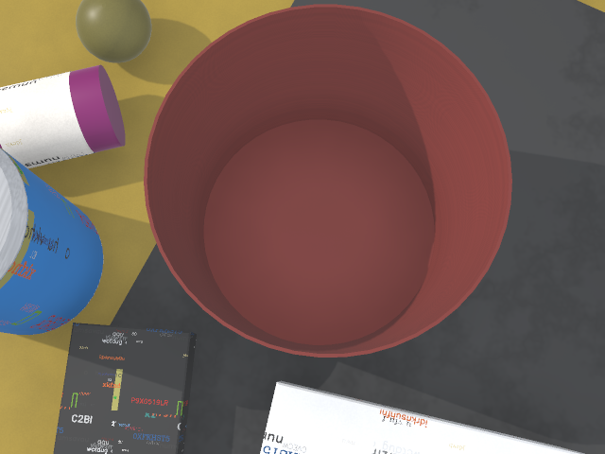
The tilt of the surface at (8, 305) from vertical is 0 degrees.
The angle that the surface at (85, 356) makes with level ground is 0 degrees.
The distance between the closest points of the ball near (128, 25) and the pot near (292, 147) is 74 millimetres.
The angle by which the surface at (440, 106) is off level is 86 degrees.
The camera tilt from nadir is 13 degrees.
